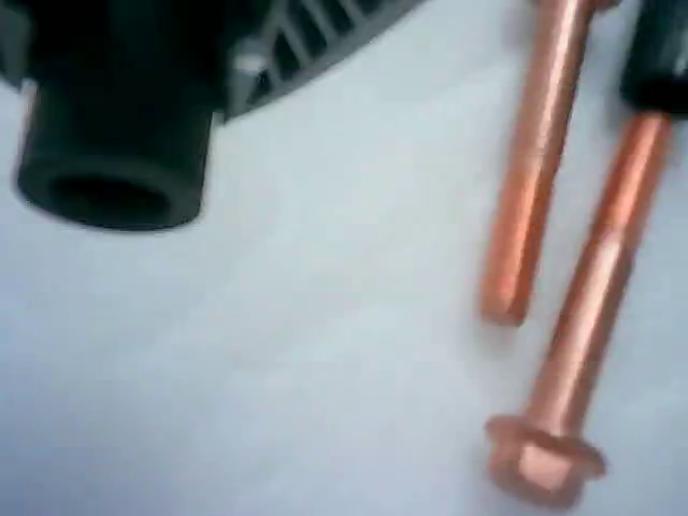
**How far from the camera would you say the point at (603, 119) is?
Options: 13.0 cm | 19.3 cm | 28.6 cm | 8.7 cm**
19.3 cm

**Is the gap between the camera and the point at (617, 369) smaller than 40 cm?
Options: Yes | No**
Yes

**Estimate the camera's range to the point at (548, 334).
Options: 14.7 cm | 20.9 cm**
20.9 cm

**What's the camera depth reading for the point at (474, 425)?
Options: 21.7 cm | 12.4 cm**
21.7 cm

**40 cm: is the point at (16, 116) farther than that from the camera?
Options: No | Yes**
No

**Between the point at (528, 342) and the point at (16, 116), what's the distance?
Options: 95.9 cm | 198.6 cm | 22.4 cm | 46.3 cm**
22.4 cm

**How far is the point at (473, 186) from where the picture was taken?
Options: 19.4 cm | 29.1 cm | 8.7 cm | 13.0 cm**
19.4 cm

